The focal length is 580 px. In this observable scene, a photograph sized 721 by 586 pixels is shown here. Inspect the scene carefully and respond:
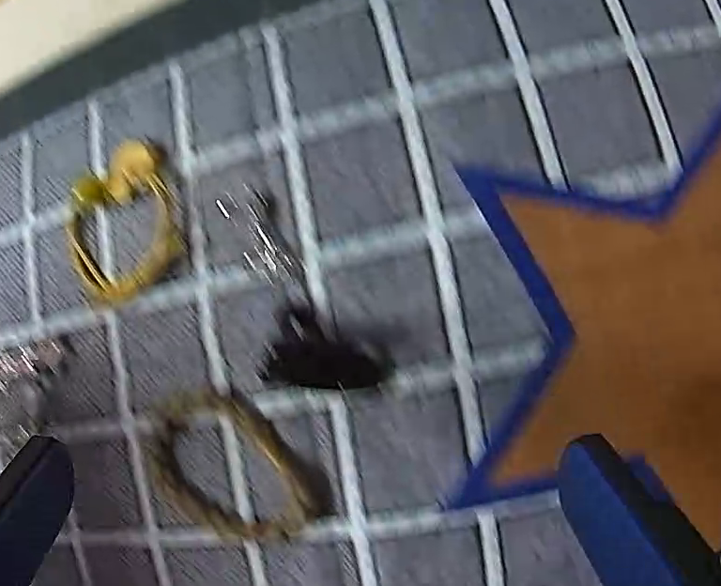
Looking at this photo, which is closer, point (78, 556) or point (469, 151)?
point (469, 151)

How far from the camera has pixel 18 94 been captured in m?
0.181

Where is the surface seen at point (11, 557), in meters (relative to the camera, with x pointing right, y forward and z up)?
(-0.057, 0.077, -0.045)

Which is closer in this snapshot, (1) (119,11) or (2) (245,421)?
(2) (245,421)

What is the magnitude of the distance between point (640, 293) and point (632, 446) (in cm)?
4.5

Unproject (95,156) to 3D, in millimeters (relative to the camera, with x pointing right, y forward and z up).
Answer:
(-101, 200, 52)

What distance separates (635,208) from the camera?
15.8 cm

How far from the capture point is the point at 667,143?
15.6 cm

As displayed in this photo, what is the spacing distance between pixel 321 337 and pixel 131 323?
70 millimetres

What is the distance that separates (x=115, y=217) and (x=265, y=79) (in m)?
0.074

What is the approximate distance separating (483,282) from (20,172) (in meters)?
0.190

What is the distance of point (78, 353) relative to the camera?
0.644ft

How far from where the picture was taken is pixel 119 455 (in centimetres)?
19.0

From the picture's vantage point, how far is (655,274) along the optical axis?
0.155 metres

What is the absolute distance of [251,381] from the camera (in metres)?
0.180

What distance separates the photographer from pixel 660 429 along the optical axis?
5.97 inches

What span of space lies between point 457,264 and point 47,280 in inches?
6.06

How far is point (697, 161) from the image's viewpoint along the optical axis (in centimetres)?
15.4

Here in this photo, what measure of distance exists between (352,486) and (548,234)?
3.76 inches

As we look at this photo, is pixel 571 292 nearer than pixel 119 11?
Yes

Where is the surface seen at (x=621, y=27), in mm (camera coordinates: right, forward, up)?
(87, 161, 85)
